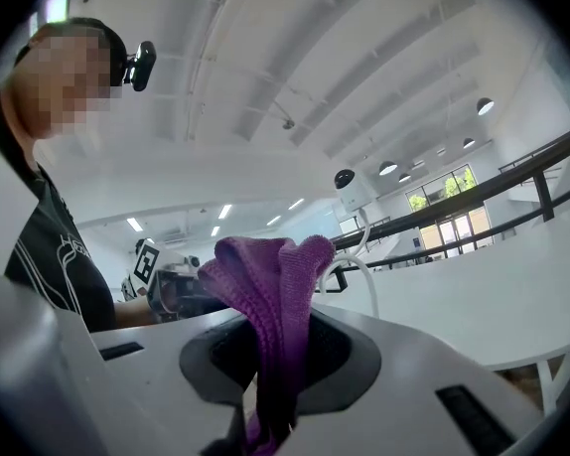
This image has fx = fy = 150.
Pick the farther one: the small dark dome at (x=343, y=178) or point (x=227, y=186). point (x=227, y=186)
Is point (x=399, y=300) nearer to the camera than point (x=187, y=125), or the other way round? Point (x=399, y=300), I think.
